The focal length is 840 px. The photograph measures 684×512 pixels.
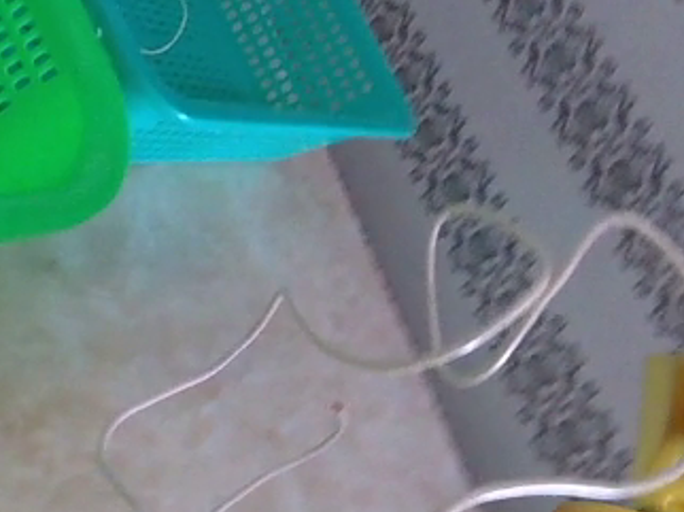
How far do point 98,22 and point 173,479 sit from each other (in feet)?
0.697

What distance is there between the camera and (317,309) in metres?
0.599

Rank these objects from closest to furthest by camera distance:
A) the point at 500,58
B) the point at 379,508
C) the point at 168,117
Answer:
the point at 168,117 → the point at 379,508 → the point at 500,58

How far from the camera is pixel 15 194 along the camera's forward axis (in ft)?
0.817

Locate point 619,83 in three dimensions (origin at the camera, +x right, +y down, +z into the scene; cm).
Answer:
(23.1, -14.5, 72.7)

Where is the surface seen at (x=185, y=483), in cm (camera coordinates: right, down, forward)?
(-7.6, 11.0, 40.0)

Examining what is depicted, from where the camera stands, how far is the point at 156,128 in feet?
1.290

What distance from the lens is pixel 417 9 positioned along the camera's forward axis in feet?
2.674

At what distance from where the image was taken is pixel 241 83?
2.108 feet

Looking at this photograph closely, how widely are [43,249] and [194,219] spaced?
13.8 centimetres

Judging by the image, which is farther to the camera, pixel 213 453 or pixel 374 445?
pixel 374 445

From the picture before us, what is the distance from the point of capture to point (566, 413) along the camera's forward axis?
2.400 feet

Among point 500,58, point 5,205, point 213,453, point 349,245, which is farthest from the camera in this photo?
point 500,58

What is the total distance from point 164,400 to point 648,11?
0.535 meters

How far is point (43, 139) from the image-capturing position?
30.8 cm

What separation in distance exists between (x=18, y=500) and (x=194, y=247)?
0.701 feet

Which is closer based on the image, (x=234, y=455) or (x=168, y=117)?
(x=168, y=117)

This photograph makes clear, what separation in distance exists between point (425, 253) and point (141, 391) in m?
0.434

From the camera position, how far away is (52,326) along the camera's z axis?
37.0 centimetres

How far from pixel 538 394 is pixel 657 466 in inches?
23.50

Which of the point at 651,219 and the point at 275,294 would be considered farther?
the point at 651,219

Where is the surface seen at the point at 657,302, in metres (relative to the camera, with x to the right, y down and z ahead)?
(0.252, 0.037, 0.705)

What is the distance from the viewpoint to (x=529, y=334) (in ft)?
2.456
